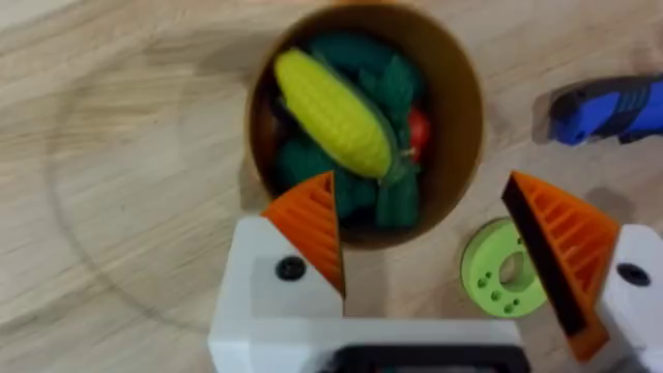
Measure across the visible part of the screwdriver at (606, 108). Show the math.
Physical span ~ 5.1 cm
Edges: (605, 79), (608, 137)
Apparent span = sqrt((608 - 605)**2 + (137 - 79)**2) = 58 px
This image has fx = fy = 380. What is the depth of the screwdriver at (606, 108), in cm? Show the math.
Depth = focal length * physical span / apparent span = 380 * 5.1 / 58 = 33.4 cm
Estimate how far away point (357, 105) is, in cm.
24.2
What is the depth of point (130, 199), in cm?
29.9
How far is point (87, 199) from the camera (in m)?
0.29
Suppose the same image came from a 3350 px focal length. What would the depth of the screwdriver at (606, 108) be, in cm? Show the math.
Depth = focal length * physical span / apparent span = 3350 * 5.1 / 58 = 294.6 cm
